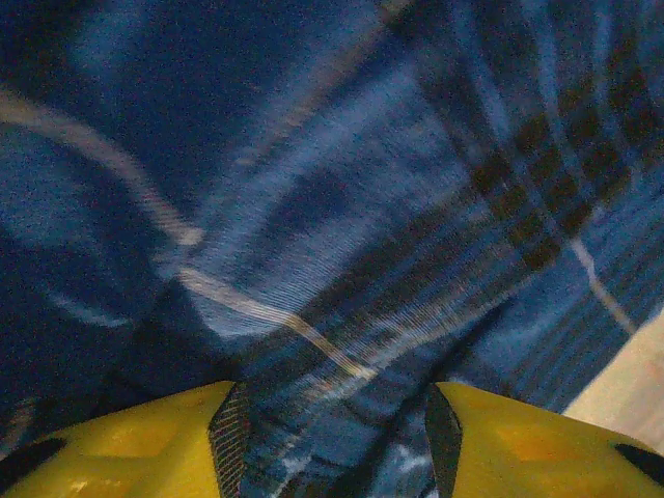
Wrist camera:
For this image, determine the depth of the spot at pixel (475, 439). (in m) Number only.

0.067

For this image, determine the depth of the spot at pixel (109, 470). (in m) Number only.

0.058

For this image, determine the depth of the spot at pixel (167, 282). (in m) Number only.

0.087

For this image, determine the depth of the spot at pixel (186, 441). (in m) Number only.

0.064

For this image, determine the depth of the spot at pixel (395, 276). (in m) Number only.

0.115

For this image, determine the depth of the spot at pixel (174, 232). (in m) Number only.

0.083

